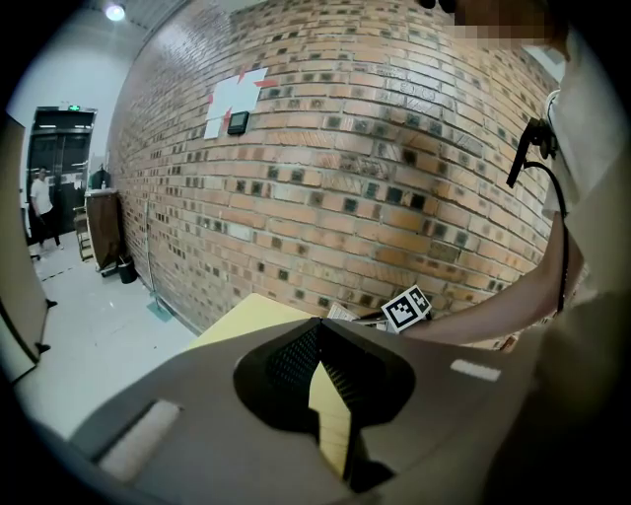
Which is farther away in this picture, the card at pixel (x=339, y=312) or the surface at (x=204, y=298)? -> the surface at (x=204, y=298)
